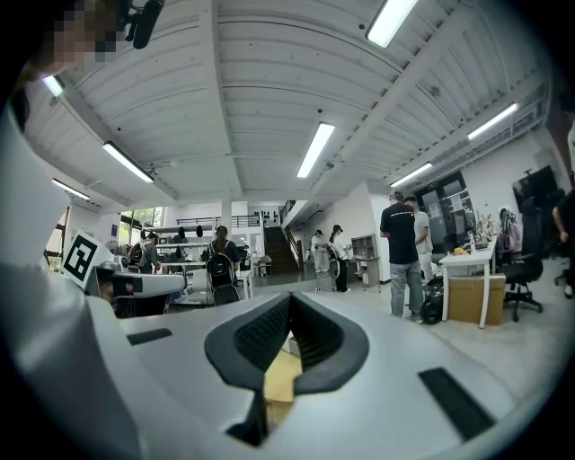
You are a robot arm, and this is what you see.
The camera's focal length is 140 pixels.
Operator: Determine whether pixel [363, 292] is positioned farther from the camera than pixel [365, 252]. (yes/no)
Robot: no
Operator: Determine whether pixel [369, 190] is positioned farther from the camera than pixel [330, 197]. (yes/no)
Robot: no
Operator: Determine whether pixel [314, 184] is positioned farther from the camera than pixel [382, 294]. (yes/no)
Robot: yes
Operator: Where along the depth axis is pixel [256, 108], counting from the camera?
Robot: about 138 cm
